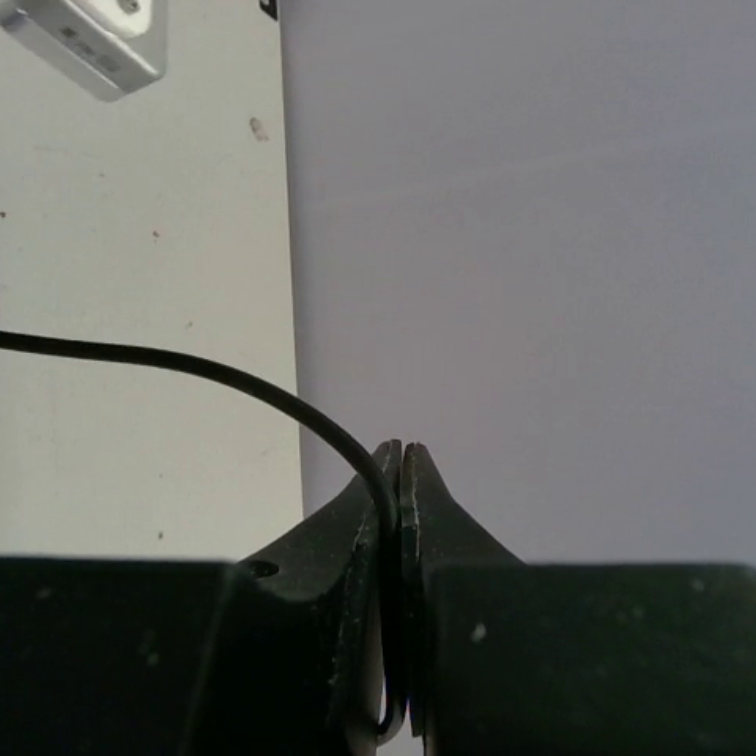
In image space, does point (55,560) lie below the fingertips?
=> yes
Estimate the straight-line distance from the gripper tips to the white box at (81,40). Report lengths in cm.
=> 15.3
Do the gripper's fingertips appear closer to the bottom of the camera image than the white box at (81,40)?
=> yes
